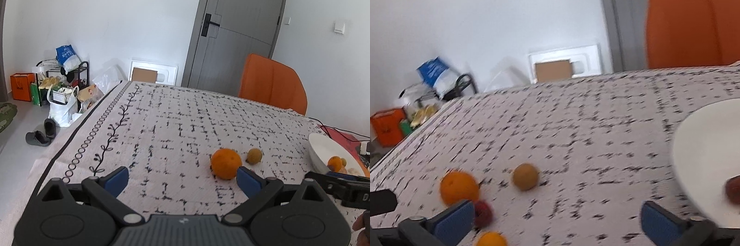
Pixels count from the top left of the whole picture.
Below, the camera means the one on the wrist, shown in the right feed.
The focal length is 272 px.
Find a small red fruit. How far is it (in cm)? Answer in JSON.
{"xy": [484, 212], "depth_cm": 22.4}
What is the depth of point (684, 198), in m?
0.205
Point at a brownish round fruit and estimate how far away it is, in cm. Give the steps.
Pixel: (525, 177)
Edges: (516, 188), (536, 166)
Size in pixels = sqrt((536 - 516)**2 + (188 - 166)**2) = 30 px
True size ~ 2.8 cm
Depth = focal length * true size / size in pixels = 272 * 2.8 / 30 = 25.4 cm
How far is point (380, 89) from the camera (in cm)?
214.6
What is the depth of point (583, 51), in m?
1.648
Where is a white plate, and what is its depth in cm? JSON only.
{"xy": [730, 131], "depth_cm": 23.5}
